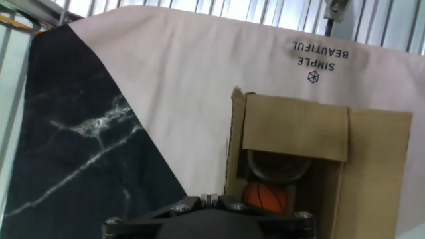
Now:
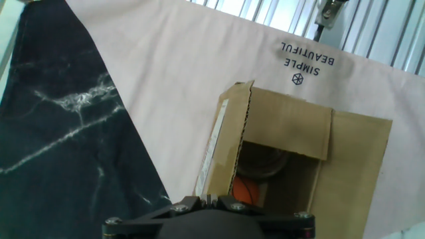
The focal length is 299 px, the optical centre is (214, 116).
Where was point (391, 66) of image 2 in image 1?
[407, 51]
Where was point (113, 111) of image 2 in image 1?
[132, 131]
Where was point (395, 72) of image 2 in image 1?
[412, 57]
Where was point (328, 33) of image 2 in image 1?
[339, 26]
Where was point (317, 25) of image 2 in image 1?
[326, 19]
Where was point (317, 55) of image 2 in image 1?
[331, 50]
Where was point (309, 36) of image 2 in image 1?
[319, 32]
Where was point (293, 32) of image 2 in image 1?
[303, 30]
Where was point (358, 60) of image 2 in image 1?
[372, 50]
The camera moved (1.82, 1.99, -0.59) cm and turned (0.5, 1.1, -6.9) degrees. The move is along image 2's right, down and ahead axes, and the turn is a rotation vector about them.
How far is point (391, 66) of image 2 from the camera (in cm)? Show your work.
In image 1: (407, 51)
Lens distortion: small
Without the rotation = (407, 51) rotated by (-0.5, -1.1, 6.9) degrees = (405, 77)
Parallax in x = 405 - 391 = 14 px
Pixels from centre = 405 - 214 = 191 px
Depth = (focal length × move right - pixels from centre × move ahead) / parallax = (299 × 1.82 - 191 × (-0.59)) / 14 = (544.18 - (-112.69)) / 14 = 656.87 / 14 = 46.9 cm
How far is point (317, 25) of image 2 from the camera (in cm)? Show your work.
In image 1: (326, 19)
Lens distortion: small
Without the rotation = (326, 19) rotated by (-0.5, -1.1, 6.9) degrees = (330, 36)
Parallax in x = 330 - 317 = 13 px
Pixels from centre = 330 - 214 = 116 px
Depth = (focal length × move right - pixels from centre × move ahead) / parallax = (299 × 1.82 - 116 × (-0.59)) / 13 = (544.18 - (-68.44)) / 13 = 612.62 / 13 = 47.1 cm
